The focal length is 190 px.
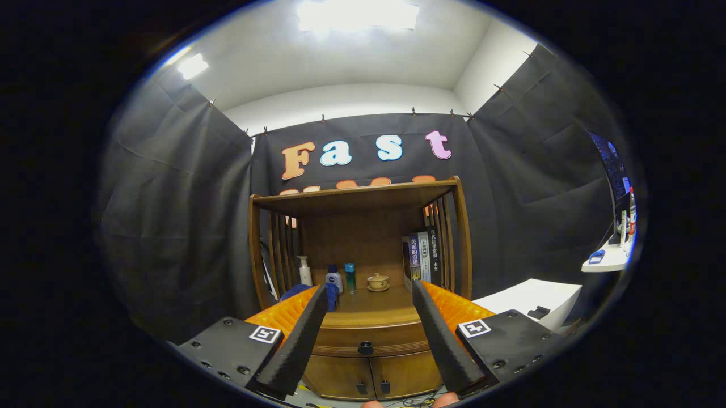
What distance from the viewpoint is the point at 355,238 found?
0.804m

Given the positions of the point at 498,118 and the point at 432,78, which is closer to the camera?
the point at 498,118

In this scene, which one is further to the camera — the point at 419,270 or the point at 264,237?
the point at 264,237

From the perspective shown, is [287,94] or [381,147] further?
[287,94]

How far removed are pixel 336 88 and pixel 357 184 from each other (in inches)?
74.00

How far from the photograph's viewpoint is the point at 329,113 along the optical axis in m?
1.827

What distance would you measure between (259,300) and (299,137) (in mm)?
1633

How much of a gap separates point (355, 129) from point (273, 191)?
0.956 metres

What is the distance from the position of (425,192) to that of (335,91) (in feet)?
7.809

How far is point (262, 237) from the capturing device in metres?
1.248

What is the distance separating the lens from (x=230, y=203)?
3.637 ft

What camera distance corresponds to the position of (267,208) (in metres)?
0.544

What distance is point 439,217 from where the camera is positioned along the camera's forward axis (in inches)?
24.15

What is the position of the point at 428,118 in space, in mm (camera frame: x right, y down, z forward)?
(609, -1064, 1554)

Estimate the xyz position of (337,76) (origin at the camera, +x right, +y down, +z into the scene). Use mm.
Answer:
(-428, -2208, 1936)

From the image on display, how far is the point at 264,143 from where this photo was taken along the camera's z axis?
5.089ft

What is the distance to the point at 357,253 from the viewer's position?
2.600 feet
